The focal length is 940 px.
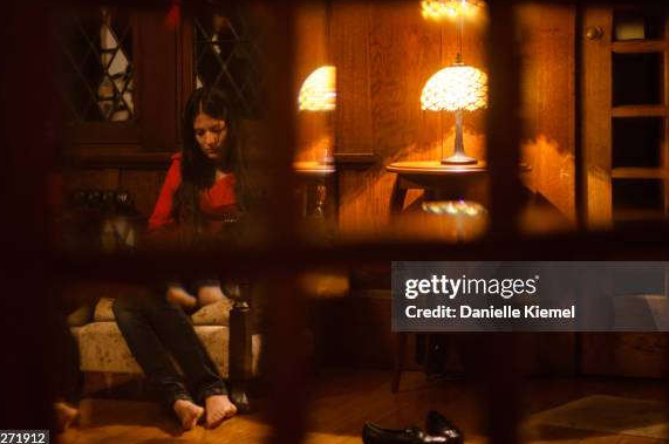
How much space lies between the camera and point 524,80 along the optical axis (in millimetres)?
731

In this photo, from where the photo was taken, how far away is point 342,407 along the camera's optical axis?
11.9 feet

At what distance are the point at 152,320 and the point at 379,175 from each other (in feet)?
4.19

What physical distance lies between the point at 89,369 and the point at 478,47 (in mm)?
2129

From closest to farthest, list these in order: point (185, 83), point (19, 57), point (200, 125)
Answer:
point (19, 57), point (200, 125), point (185, 83)

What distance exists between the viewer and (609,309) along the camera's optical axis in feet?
12.9

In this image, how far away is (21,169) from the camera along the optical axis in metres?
0.67

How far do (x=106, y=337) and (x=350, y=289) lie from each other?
120 centimetres

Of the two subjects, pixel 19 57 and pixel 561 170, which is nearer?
pixel 19 57

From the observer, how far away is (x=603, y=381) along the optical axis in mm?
3949

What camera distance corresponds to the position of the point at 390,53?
424 centimetres

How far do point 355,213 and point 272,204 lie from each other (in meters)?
3.64

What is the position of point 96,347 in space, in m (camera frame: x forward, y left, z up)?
(3.63, 0.92, -0.48)

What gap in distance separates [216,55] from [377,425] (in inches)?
90.8

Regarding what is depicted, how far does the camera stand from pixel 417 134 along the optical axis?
4247 mm

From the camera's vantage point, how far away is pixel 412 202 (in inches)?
168

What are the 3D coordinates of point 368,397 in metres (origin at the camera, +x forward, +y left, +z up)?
(3.79, -0.14, -0.71)

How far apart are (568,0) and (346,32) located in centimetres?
362

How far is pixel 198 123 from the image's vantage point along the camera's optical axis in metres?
3.66

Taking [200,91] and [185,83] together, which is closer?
[200,91]

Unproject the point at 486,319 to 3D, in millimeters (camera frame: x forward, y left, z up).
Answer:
(814, -131, -84)

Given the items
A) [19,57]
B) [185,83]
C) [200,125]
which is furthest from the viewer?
[185,83]

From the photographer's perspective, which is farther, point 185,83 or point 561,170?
point 185,83
